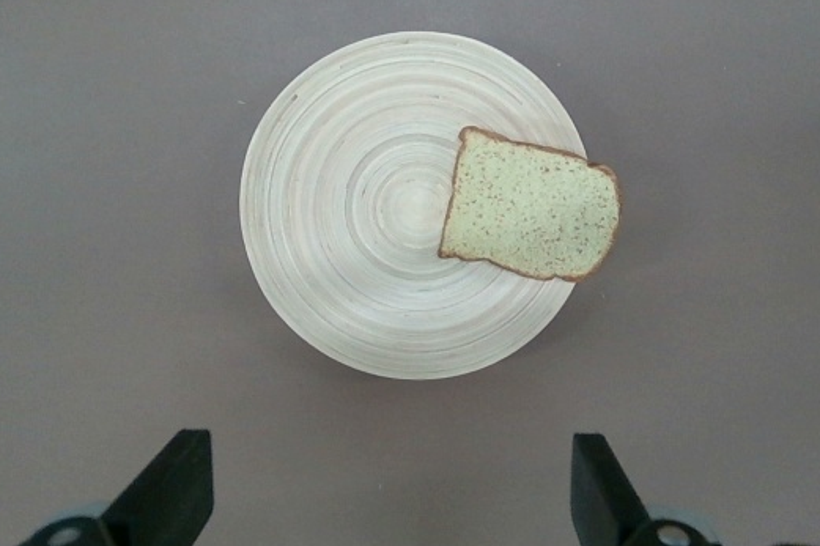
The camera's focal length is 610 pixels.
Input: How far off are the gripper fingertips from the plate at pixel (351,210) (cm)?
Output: 39.2
